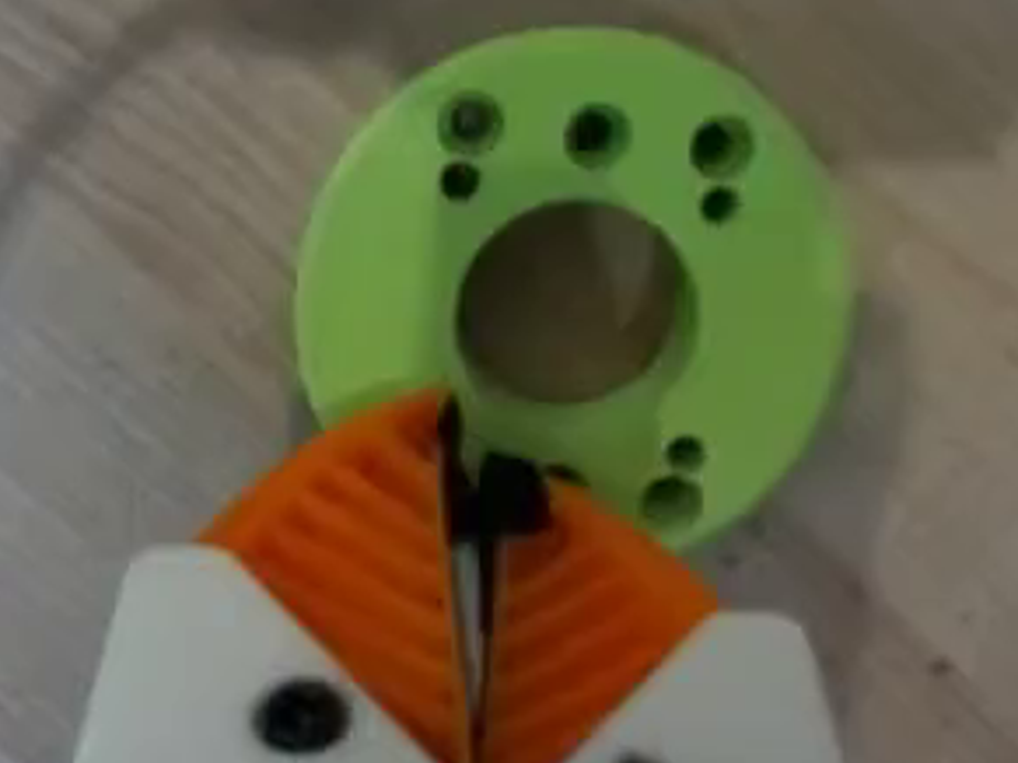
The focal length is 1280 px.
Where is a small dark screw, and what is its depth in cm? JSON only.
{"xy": [302, 719], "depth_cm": 14.2}
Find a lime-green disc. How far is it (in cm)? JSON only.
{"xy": [683, 446], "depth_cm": 22.1}
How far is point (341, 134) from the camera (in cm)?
21.4
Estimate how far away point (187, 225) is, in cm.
21.8
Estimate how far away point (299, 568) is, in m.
0.168
